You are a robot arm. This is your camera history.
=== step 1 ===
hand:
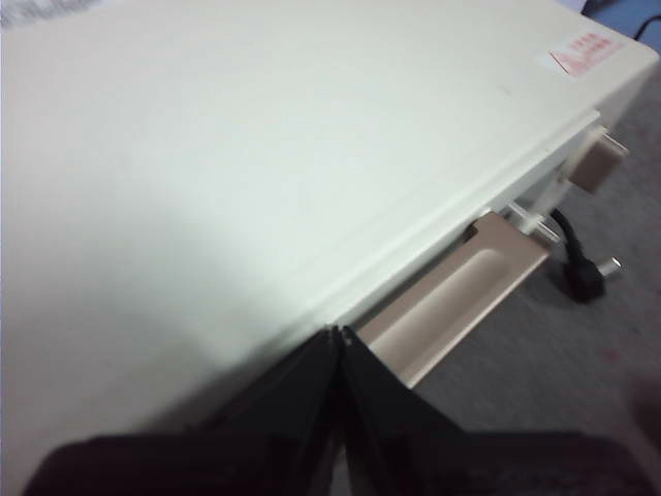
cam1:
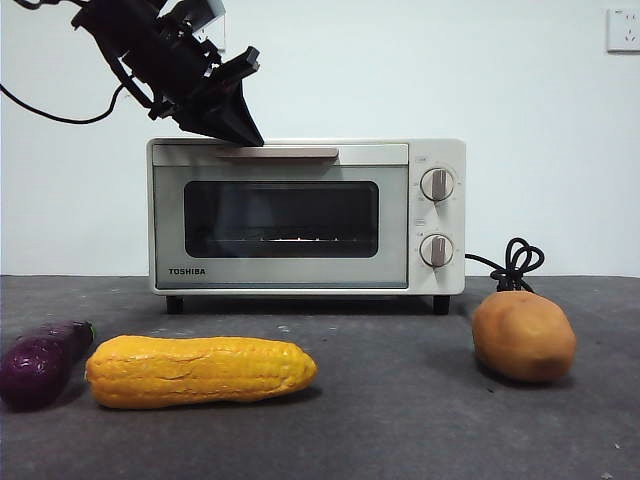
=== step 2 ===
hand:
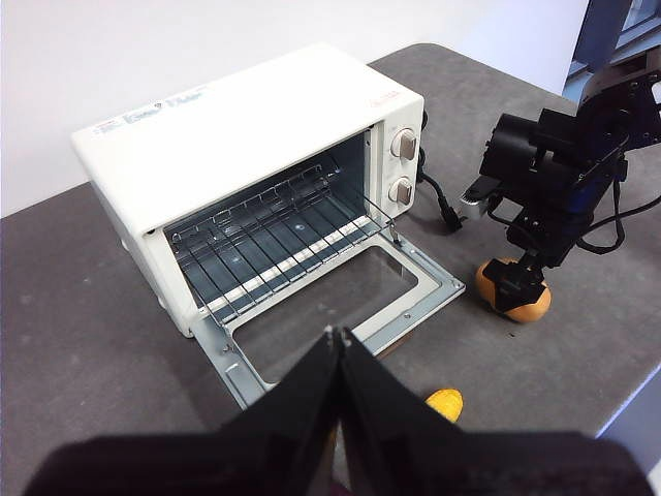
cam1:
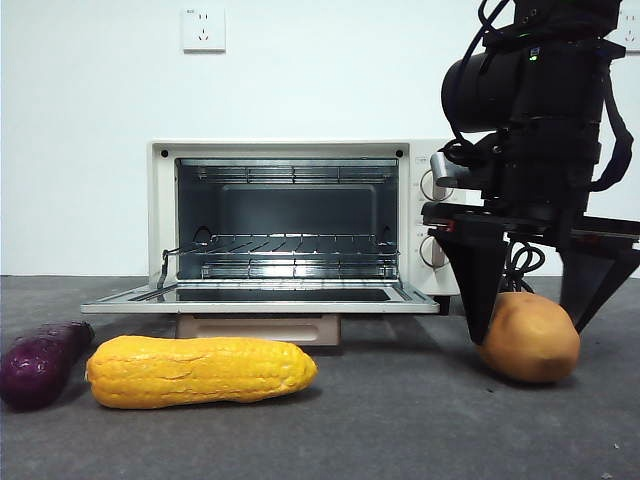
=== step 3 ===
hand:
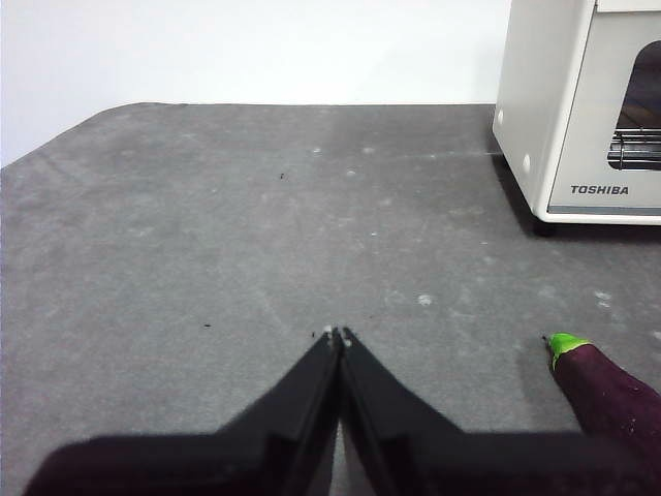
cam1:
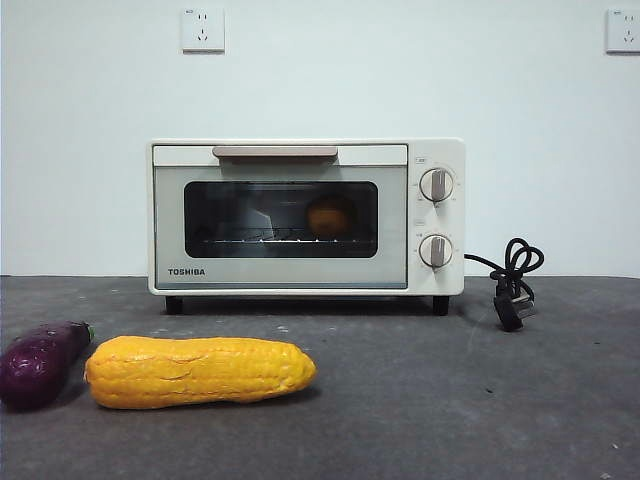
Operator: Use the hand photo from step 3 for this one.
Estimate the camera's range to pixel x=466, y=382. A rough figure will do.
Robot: ~11 inches.
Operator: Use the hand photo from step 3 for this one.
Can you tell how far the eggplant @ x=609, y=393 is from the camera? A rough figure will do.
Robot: ~9 inches.
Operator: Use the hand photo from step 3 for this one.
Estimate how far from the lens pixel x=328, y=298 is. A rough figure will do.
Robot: ~13 inches.
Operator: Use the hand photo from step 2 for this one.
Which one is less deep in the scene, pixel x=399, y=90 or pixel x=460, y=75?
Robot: Pixel x=399, y=90.
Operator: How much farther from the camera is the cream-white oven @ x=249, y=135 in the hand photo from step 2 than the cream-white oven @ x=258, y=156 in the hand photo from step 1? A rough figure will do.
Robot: 14 inches.
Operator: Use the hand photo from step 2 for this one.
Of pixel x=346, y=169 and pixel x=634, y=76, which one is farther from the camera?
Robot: Pixel x=346, y=169.
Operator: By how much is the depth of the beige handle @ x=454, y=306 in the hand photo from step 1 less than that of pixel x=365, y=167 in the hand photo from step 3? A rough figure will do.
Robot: 15 inches.
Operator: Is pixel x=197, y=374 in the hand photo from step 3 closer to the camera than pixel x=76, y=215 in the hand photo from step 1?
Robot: No.
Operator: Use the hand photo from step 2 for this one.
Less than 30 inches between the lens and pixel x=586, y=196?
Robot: Yes.
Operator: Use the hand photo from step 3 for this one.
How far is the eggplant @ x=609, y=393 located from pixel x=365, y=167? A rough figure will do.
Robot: ~14 inches.
